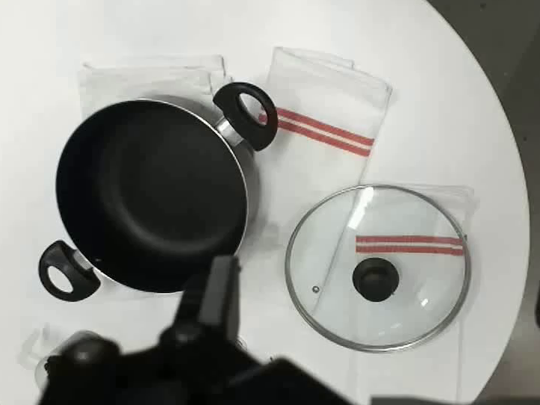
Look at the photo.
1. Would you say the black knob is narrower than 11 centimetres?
yep
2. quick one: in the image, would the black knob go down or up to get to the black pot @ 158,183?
up
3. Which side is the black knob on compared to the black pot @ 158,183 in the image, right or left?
right
